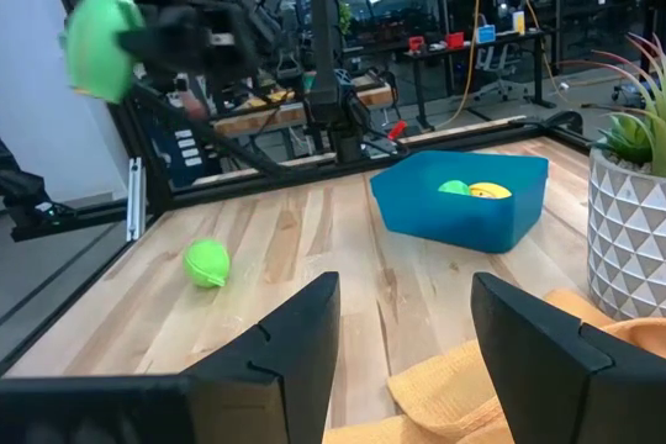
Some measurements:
Input: Determine the physical width of the lime toy @ 206,262. Give it in centimetres. Digits only.
Output: 4.9
Input: Q: distance between the lime toy @ 206,262 and the tupperware @ 460,196 in centimetres? Digits only.
Output: 29.3
Input: Estimate the tupperware @ 460,196's real width, not how big it looks in the image. Give it in centimetres. Digits only.
Output: 19.7
Input: What distance separates the tupperware @ 460,196 from the camera in centimetres? Digits only.
Output: 40.9
Input: Tell me the distance from the viewpoint to the lime toy @ 206,262. Give it in centimetres. Digits only.
Output: 45.7
